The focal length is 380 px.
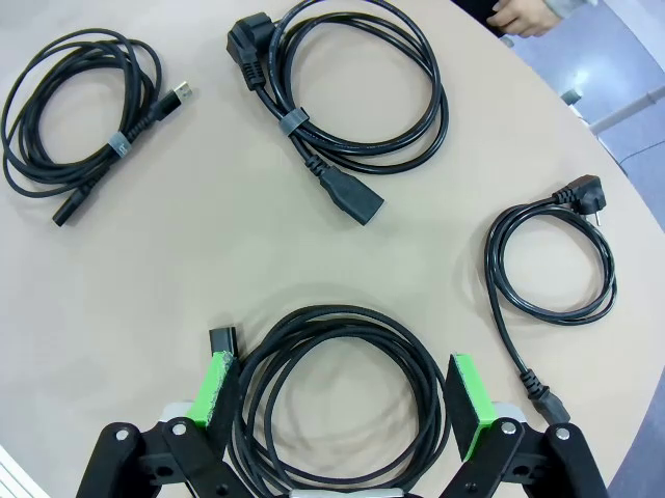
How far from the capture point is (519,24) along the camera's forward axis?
18.40 inches

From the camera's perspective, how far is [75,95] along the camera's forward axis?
240mm

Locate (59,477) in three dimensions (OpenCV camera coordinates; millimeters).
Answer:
(-219, 176, 204)

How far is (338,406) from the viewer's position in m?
0.251

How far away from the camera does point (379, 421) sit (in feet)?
0.836

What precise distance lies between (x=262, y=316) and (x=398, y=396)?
4.47 inches

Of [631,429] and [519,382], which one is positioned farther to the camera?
[631,429]

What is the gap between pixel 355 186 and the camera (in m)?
0.255

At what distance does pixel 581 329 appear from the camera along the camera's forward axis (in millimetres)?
296

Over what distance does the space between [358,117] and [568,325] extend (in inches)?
10.08

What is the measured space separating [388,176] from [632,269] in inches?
11.66

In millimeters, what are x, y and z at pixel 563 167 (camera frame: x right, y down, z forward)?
(223, -88, 311)

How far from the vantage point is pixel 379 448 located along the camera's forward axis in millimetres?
252

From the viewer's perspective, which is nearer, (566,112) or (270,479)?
(270,479)

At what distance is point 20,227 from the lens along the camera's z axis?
22.2 cm

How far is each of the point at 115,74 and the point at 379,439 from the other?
14.06 inches

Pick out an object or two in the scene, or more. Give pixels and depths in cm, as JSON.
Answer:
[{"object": "loose coil", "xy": [333, 343], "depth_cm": 25.6}, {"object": "small coil", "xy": [551, 265], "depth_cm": 29.6}]

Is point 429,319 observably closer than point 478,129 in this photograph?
Yes
